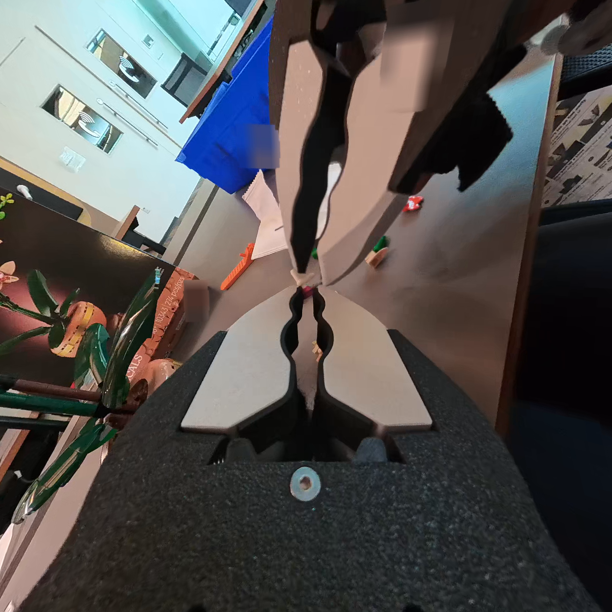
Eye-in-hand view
The grey table located at x=430, y=298 lies at roughly 14.5 cm from the camera.
The surface at x=213, y=448 lies at roughly 6.0 cm from the camera.
The surface at x=580, y=392 lies at roughly 18.7 cm from the camera.
